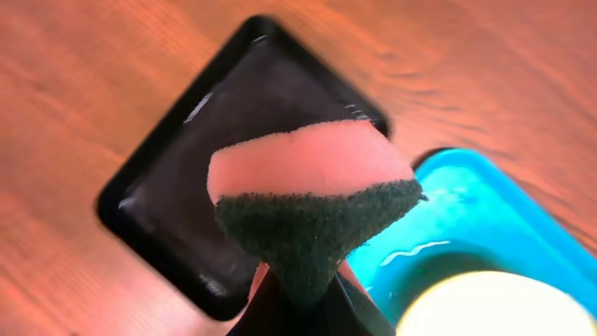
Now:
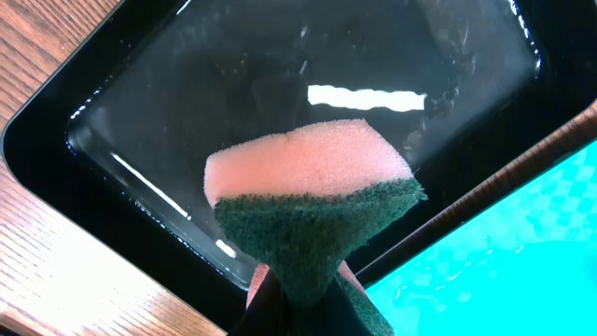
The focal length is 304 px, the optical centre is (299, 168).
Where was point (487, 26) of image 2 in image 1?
[339, 113]
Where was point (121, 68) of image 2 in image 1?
[152, 164]
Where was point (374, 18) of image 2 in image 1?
[277, 120]
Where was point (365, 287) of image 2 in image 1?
hidden
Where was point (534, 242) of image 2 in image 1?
[429, 243]
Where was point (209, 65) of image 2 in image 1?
[195, 156]
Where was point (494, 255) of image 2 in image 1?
[402, 256]
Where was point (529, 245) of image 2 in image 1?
[426, 246]
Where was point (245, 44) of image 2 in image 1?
[213, 143]
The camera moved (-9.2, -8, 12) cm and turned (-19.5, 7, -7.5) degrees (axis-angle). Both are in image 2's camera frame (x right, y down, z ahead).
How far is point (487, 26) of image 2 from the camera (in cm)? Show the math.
Match in image 1: (339, 113)
Lens distortion: small
Without the rotation = (339, 113) rotated by (19.5, -7, 7.5) degrees = (319, 0)
Shift in x = 319 − 487 = -168 px
Pixels from centre = 319 − 299 = 20 px
Depth = (focal length × move right − pixels from centre × move ahead) ÷ shift = (304 × (-9.2) − 20 × 12) ÷ (-168) = (-2796.8 − 240) ÷ (-168) = -3036.8 ÷ (-168) = 18.1 cm
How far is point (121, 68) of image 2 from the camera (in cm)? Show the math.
Match in image 1: (152, 164)
Lens distortion: small
Without the rotation = (152, 164) rotated by (19.5, -7, 7.5) degrees = (98, 26)
Shift in y = 26 − 68 = -42 px
Pixels from centre = 26 − 168 = -142 px
Depth = (focal length × move down − pixels from centre × move ahead) ÷ shift = (304 × (-8) − (-142) × 12) ÷ (-42) = (-2432 − (-1704)) ÷ (-42) = -728 ÷ (-42) = 17.3 cm
